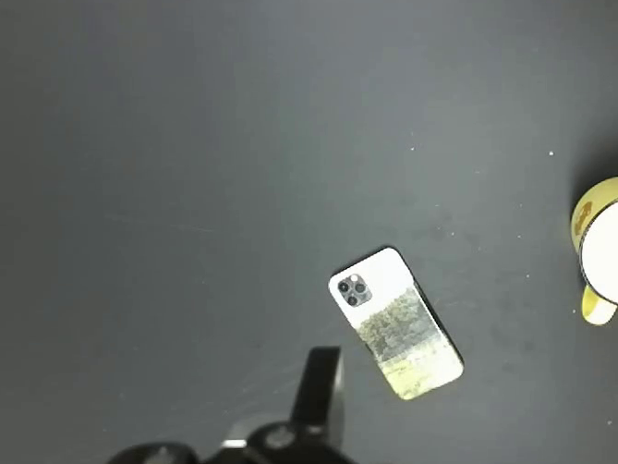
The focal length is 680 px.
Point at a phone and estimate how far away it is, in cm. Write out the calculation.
Position in the image: (398, 323)
Endpoints: (358, 261), (433, 389)
Size in the image = sqrt((433 - 358)**2 + (389 - 261)**2) = 148 px
True size ~ 15.0 cm
Distance = focal length * true size / size in the image = 680 * 15.0 / 148 = 68.9 cm
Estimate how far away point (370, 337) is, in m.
0.664
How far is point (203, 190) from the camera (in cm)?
62.7
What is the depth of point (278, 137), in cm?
60.4
